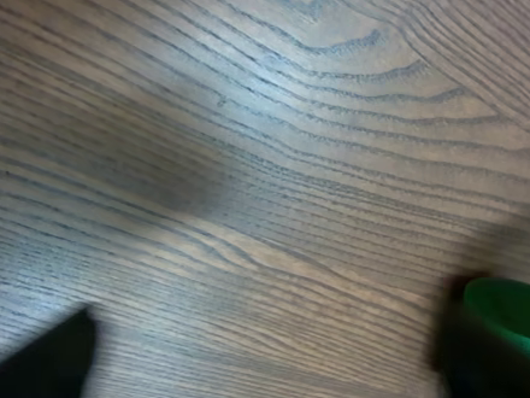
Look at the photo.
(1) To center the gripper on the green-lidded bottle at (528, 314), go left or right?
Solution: Should be right.
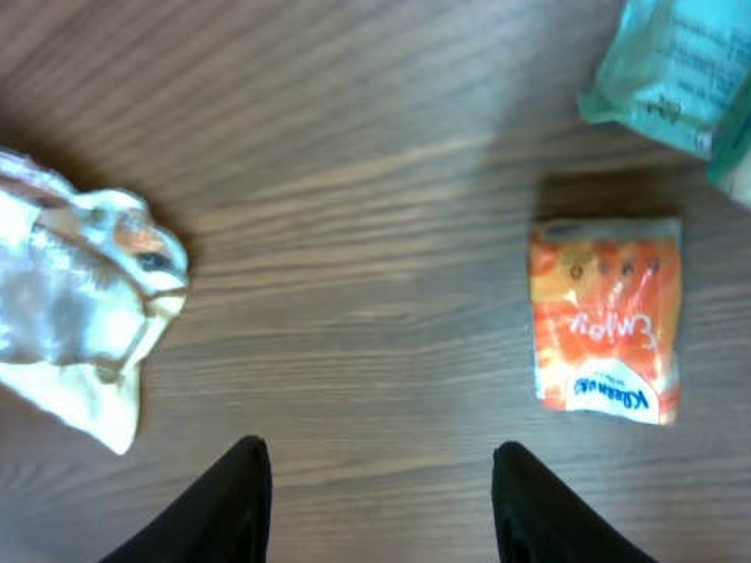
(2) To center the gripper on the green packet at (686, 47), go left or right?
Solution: Should be right.
